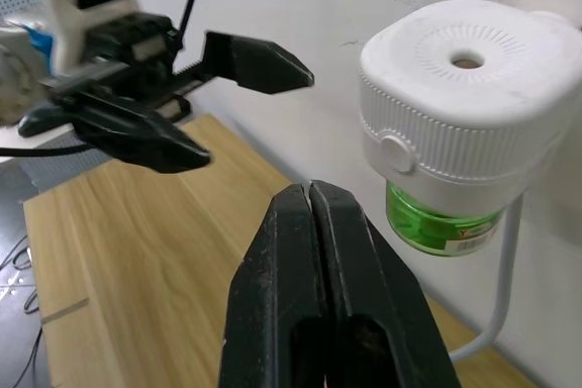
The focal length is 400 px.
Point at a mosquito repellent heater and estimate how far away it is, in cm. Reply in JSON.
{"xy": [472, 83], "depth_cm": 10.9}
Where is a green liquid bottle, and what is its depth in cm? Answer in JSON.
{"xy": [439, 234], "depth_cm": 14.4}
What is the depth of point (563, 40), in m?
0.117
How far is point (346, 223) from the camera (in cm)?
7.4
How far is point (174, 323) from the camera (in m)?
0.350
